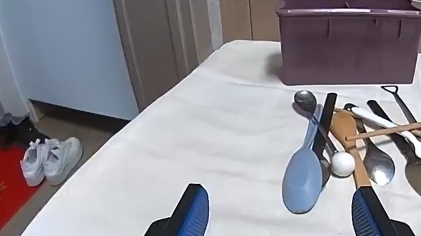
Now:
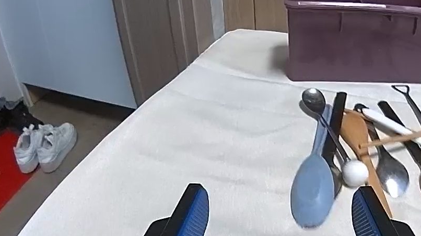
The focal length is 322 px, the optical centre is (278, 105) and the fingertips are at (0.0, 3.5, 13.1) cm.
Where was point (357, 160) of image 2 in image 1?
[345, 152]
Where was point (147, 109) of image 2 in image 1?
[148, 114]
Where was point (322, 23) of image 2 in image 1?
[313, 30]
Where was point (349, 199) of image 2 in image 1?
[345, 196]
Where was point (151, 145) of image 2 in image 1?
[151, 147]
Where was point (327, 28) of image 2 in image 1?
[317, 34]
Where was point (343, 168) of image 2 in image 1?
[332, 159]
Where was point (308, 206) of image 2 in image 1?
[298, 194]
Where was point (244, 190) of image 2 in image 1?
[239, 183]
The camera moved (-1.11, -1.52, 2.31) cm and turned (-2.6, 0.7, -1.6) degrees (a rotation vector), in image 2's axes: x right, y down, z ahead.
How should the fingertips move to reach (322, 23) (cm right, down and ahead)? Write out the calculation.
Match in image 1: (313, 30)
Lens distortion: too large to triangulate
Depth ≈ 35.5 cm
Right of the camera ≈ 5.0 cm
Down from the camera ≈ -9.4 cm
From the fingertips = (right, down, depth) - fingertips = (5.0, -9.4, 35.5) - (0.0, 3.5, 13.1) = (5.0, -12.9, 22.4) cm
Between the fingers? no
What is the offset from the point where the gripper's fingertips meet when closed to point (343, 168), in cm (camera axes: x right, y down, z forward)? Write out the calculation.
Match in image 1: (332, 159)
Lens distortion: small
With the camera's turn undone = (332, 159) rotated by (2.6, -0.7, 1.6) degrees = (326, 145)
Shift in y = 145 - 168 = -23 px
Pixels from centre = 145 - 105 = 40 px
Depth = (focal length * move down - pixels from centre * move ahead) / shift = (322 * (-1.52) - 40 * 2.31) / (-23) = (-489.44 - 92.4) / (-23) = -581.84 / (-23) = 25.3 cm
Right of the camera ≈ 5.3 cm
Down from the camera ≈ 5.0 cm
From the fingertips = (right, down, depth) - fingertips = (5.3, 5.0, 25.3) - (0.0, 3.5, 13.1) = (5.3, 1.5, 12.2) cm
Between the fingers? no
